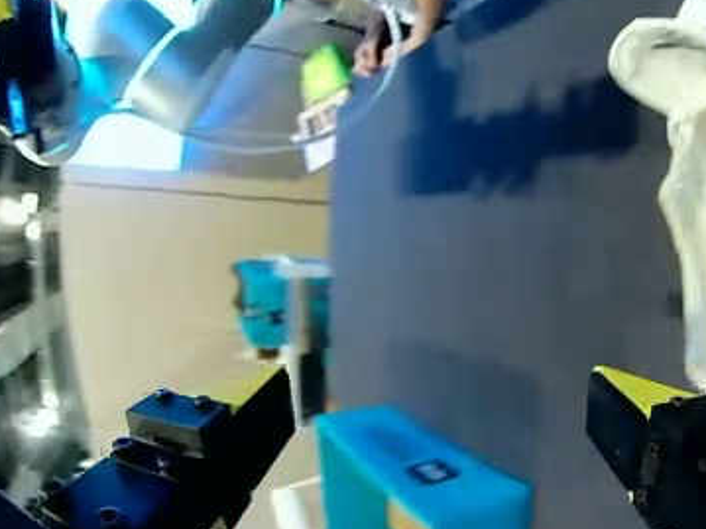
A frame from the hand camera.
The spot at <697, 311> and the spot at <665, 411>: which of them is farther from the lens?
the spot at <697, 311>
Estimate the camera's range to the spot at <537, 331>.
411 millimeters
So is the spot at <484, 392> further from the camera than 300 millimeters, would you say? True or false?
true
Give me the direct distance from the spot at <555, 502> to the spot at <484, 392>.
169 millimeters
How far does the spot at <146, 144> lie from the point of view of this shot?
1757 millimeters
